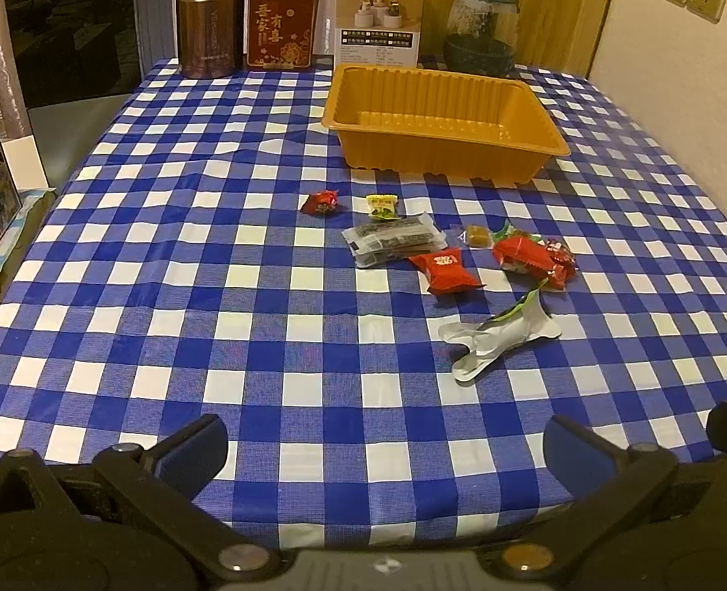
Q: Give me the depth of the surface at <306, 131>. Report lengths in m.
A: around 0.601 meters
Q: Is the surface at <149, 259> out past 0.2 meters from the camera? (Y/N)
A: Y
Q: Which one is closer to the lens, the surface at <398, 306> or the surface at <343, 482>, in this image?
A: the surface at <343, 482>
Q: Which sits closer to the camera, the surface at <52, 79> or the surface at <319, 412>, in this frame?
A: the surface at <319, 412>
Q: I'd like the distance from the camera to the surface at <69, 360>. Report lengths in m.
A: around 0.326 meters
Q: The surface at <319, 412> from the surface at <149, 259>, distance (m)?
A: around 0.219 meters
Q: What distance is there between the surface at <69, 360> and the surface at <398, 306> (m)?
A: around 0.271 meters
